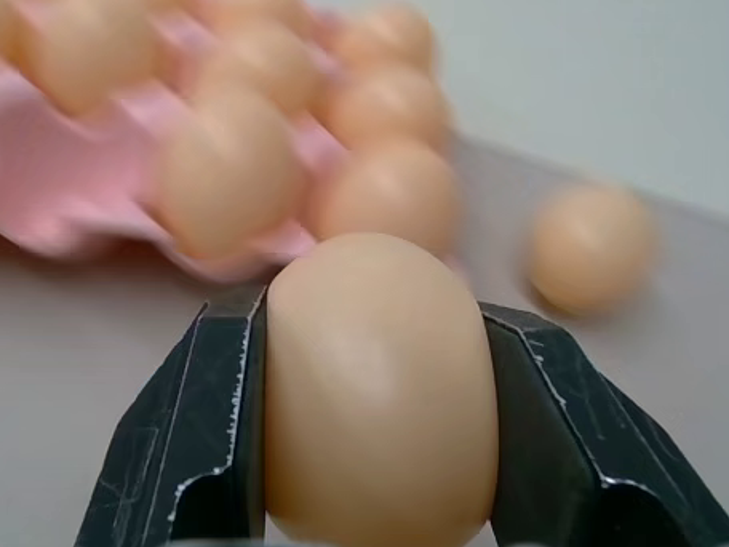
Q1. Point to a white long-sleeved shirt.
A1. I don't see the white long-sleeved shirt anywhere in the frame.

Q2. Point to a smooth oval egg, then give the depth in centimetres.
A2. (378, 400), 7.4 cm

